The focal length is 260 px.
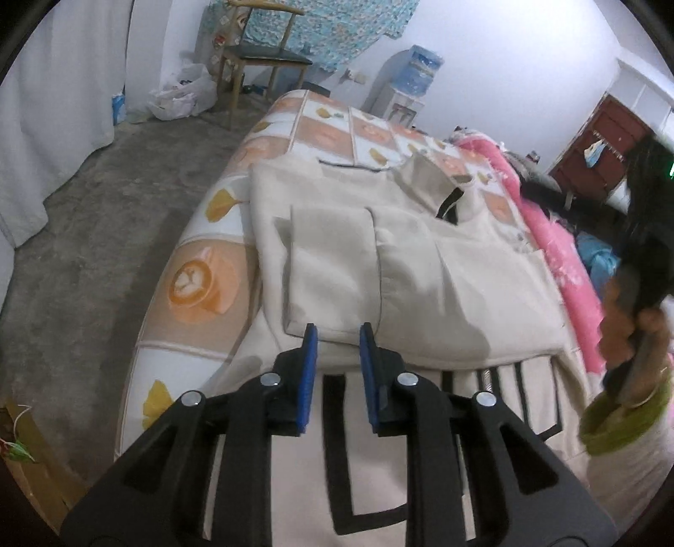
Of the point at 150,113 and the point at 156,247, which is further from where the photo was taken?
the point at 150,113

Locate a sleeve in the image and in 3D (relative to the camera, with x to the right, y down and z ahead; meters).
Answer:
(333, 274), at (-0.004, 0.004, 0.186)

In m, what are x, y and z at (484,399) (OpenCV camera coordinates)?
(0.044, 0.039, 0.062)

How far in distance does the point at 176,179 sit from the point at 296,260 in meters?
0.92

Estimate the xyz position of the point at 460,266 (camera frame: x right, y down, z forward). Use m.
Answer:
(0.134, -0.002, 0.265)

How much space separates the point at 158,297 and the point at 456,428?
0.655 ft

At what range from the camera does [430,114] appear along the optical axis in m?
1.66

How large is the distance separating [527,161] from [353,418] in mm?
898

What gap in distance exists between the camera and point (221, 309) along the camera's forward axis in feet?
0.55

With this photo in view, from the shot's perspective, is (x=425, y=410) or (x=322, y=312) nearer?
(x=425, y=410)

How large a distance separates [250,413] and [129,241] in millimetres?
841

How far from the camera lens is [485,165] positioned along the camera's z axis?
0.56 metres

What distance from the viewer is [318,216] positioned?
0.671 feet

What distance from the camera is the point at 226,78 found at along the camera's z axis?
45.78 inches

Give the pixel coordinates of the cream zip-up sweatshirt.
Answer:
(421, 269)

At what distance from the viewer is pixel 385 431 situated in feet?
0.21

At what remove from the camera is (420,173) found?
314 mm

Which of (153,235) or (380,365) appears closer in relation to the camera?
(380,365)

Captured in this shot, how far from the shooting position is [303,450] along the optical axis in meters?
0.13
